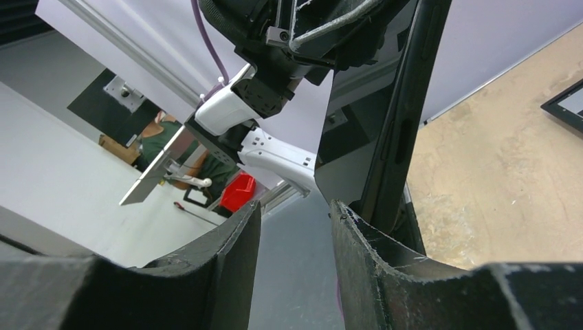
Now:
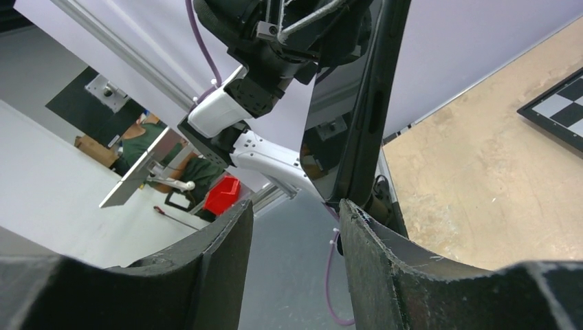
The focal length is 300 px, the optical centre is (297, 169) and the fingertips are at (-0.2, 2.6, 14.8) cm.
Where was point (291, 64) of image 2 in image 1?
[302, 65]
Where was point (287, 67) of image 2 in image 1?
[298, 68]
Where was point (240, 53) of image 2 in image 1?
[248, 53]
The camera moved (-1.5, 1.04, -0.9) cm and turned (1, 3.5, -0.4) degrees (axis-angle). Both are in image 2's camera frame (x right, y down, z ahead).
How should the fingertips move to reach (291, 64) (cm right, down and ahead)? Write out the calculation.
In image 1: (302, 65)
Lens distortion: small
Corrected for the turn = (302, 65) rotated by (-1, -3.5, 0.4) degrees = (284, 71)
Disparity in x = 284 − 291 = -7 px, too small to triangulate
Depth ≈ 29.4 cm
Right of the camera = (x − centre x) × depth ÷ focal length = (291 − 297) × 29.4 ÷ 300 = -0.6 cm
Down from the camera = (y − centre y) × depth ÷ focal length = (64 − 169) × 29.4 ÷ 300 = -10.3 cm
From the fingertips = (right, down, depth) − fingertips = (-0.6, -10.3, 29.4) − (-0.2, 2.6, 14.8) = (-0.4, -12.9, 14.6) cm
Between the fingers? no
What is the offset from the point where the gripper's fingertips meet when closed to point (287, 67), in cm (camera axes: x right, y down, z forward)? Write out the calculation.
In image 1: (298, 68)
Lens distortion: small
Corrected for the turn = (298, 68) rotated by (-1, -3.5, 0.4) degrees = (280, 74)
Disparity in x = 280 − 287 = -7 px, too small to triangulate
Depth ≈ 30.3 cm
Right of the camera = (x − centre x) × depth ÷ focal length = (287 − 297) × 30.3 ÷ 300 = -1.0 cm
Down from the camera = (y − centre y) × depth ÷ focal length = (67 − 169) × 30.3 ÷ 300 = -10.3 cm
From the fingertips = (right, down, depth) − fingertips = (-1.0, -10.3, 30.3) − (-0.2, 2.6, 14.8) = (-0.8, -12.9, 15.5) cm
Between the fingers? no
